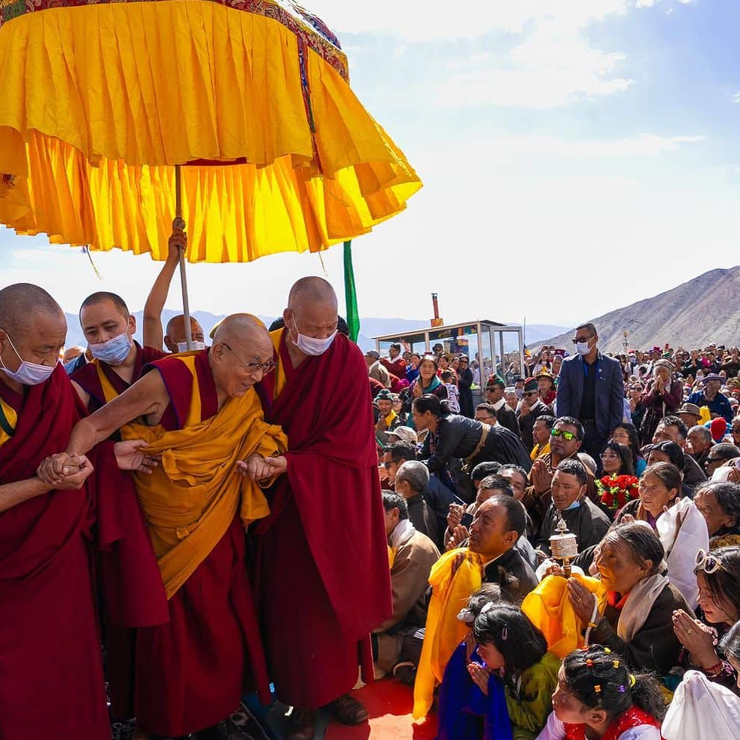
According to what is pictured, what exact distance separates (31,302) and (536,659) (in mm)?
2400

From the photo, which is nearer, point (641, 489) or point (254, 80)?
point (254, 80)

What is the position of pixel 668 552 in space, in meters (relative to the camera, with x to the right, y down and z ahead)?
(1.50, 0.92, 3.44)

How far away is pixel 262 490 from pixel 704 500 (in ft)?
7.47

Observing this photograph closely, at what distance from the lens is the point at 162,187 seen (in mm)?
4310

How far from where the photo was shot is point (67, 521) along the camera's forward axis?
250cm

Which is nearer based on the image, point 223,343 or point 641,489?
point 223,343

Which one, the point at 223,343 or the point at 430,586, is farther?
the point at 430,586

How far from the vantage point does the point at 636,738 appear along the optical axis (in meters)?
2.30

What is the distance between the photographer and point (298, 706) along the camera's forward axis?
3.03m

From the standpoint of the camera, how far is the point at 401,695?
368 cm

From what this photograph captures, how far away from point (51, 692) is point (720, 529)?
3171 mm

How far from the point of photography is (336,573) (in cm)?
297

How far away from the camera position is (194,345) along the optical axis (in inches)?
165

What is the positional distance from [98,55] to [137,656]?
239 centimetres

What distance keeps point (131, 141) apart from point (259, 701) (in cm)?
267

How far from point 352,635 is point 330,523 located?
51 cm

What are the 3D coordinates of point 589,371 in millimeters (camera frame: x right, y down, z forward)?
(2111, 15, 6598)

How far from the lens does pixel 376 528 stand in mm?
3168

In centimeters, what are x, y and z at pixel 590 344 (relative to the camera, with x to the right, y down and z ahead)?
(208, -24, 649)

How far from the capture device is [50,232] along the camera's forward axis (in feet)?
12.6
